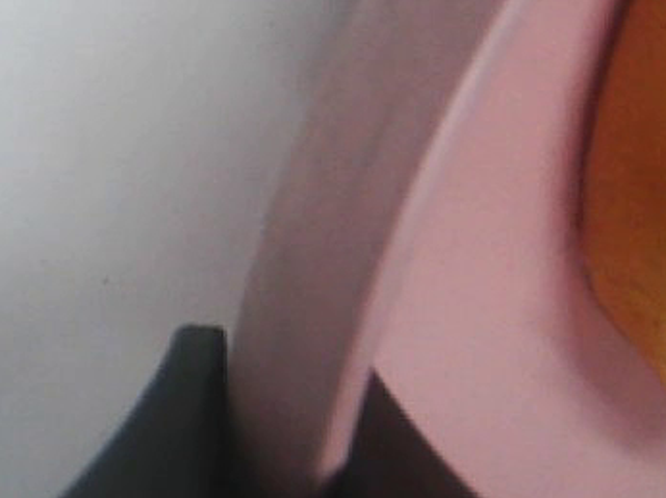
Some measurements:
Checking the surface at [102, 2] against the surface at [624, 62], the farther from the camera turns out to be the surface at [102, 2].
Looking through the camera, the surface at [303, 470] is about 87 mm away.
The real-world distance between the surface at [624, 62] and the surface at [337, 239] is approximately 82 mm.
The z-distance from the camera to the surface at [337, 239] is 86 mm.
